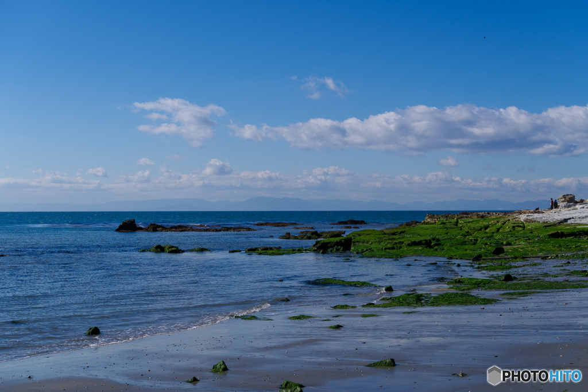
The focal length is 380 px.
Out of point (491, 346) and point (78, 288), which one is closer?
point (491, 346)

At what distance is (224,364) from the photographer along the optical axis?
30.0ft

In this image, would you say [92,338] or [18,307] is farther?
[18,307]

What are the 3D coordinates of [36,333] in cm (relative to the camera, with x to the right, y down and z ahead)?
(-917, 491, 1366)

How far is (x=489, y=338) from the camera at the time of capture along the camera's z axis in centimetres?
1018

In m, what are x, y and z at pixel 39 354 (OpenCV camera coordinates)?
(-7.63, 4.76, 11.52)

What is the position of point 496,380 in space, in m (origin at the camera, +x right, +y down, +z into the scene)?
(3.90, 3.54, 7.38)

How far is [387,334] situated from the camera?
1144 cm

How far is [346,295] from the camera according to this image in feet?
63.8

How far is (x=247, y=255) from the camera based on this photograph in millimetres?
41188

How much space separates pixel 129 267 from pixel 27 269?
796 centimetres

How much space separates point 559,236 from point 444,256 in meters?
11.1

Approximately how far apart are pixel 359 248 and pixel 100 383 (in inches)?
1392

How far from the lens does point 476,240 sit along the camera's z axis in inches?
1544

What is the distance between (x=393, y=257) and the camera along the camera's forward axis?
1375 inches

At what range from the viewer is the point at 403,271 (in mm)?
26406

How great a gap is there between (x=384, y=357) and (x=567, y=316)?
666 centimetres

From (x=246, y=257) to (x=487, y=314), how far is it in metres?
29.2

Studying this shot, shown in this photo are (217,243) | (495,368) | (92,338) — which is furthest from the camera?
(217,243)

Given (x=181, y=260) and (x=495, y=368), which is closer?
(x=495, y=368)

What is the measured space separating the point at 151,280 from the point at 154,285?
224 cm

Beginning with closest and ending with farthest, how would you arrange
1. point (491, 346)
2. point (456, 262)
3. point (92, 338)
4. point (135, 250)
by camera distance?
point (491, 346) < point (92, 338) < point (456, 262) < point (135, 250)

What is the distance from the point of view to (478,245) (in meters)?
36.4
